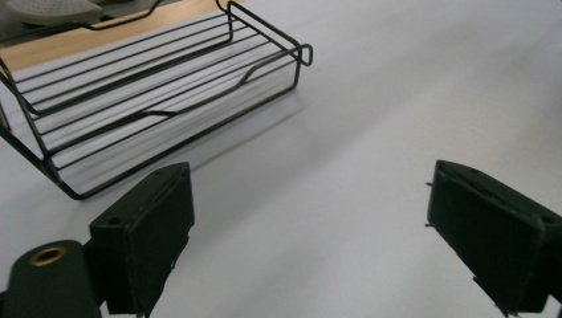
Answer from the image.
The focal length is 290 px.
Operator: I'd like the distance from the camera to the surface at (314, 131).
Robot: It's about 24.1 cm away.
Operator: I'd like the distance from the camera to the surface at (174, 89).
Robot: It's about 26.7 cm away.
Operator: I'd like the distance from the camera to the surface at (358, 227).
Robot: It's about 18.8 cm away.
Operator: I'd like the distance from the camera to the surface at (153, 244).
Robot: It's about 6.8 cm away.
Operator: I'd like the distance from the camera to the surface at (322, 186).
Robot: It's about 20.7 cm away.
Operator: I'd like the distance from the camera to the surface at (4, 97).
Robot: It's about 25.0 cm away.
